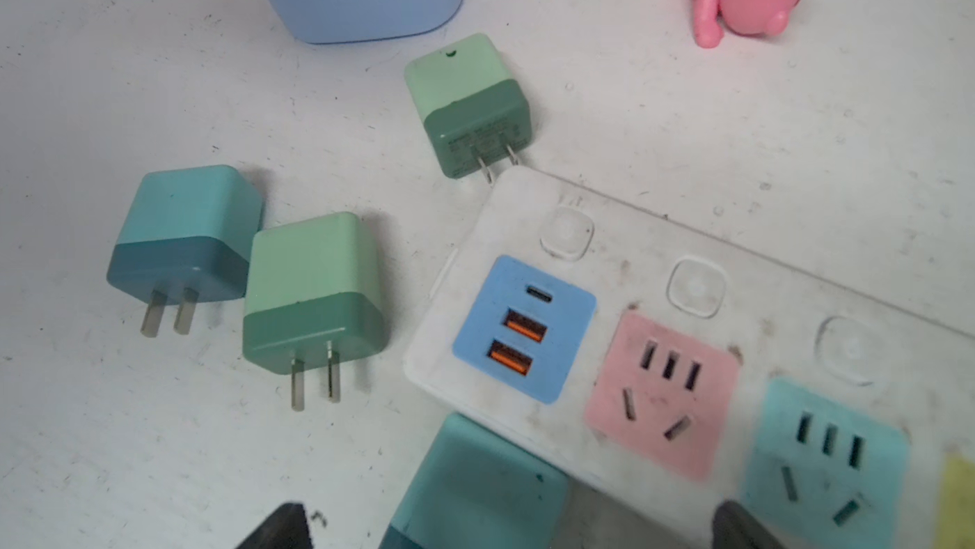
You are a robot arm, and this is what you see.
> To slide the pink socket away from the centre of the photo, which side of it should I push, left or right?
Left
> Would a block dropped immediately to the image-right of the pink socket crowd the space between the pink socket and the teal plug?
No
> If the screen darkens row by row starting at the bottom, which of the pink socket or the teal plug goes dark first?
The teal plug
